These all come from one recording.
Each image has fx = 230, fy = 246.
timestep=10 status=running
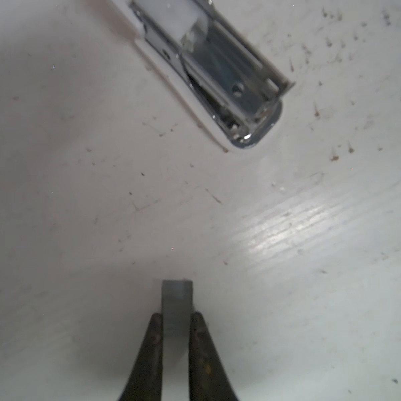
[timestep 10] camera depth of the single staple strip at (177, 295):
9.6 centimetres.
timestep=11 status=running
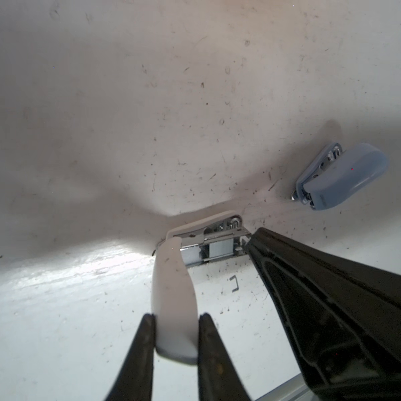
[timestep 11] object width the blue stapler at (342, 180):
4.0 centimetres.
